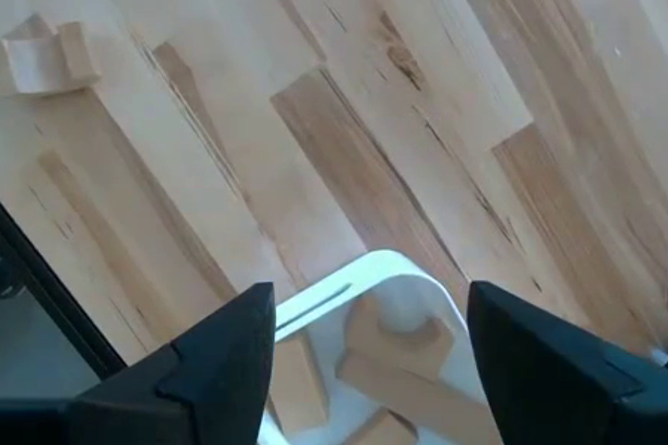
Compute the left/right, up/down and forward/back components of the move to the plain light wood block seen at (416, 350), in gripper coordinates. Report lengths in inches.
right 1.7 inches, down 5.0 inches and forward 6.2 inches
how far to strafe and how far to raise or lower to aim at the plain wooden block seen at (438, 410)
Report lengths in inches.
right 2.4 inches and down 6.9 inches
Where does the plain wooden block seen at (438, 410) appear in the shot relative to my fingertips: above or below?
below
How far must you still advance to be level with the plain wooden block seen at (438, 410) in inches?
about 6.2 inches
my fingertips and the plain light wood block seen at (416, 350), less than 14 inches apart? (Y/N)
Y
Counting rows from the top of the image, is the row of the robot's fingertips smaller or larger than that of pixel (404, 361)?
smaller
